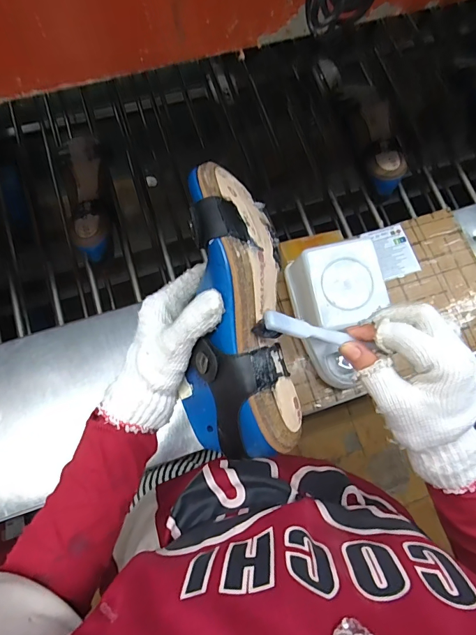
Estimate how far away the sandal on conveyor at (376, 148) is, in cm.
70.7
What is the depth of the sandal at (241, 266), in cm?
30.3
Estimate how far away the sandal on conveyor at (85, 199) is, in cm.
65.4
